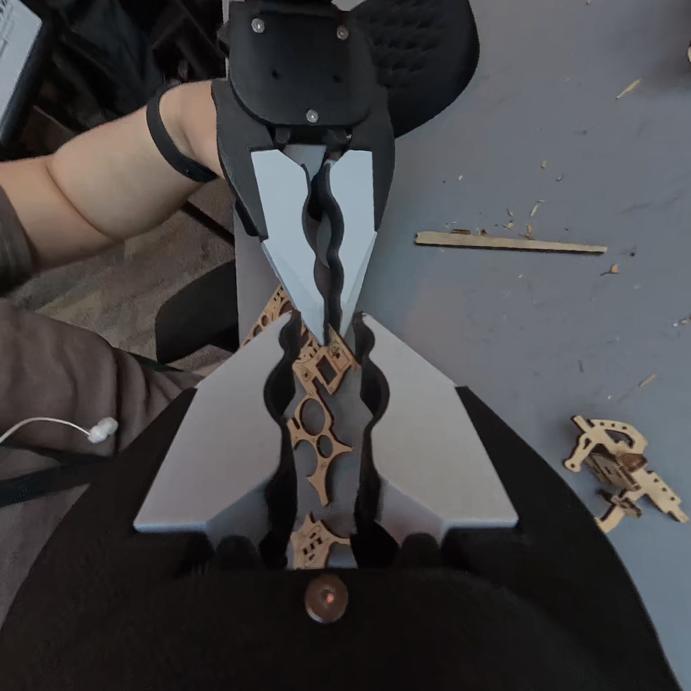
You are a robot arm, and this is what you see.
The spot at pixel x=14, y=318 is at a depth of 0.26 m.
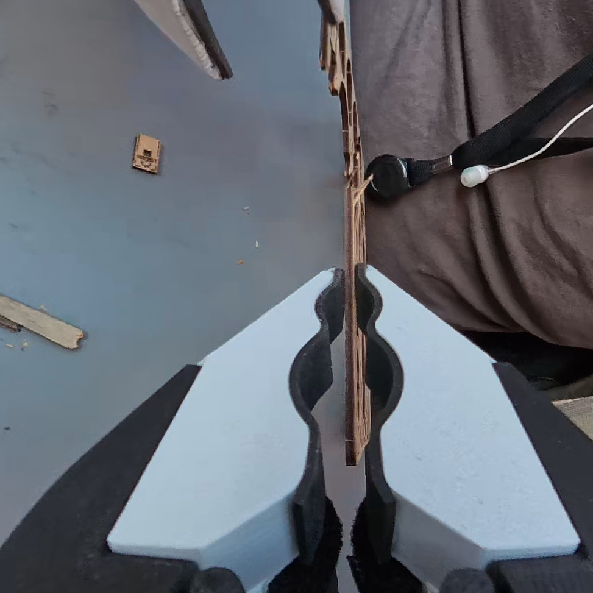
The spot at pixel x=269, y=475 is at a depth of 0.07 m.
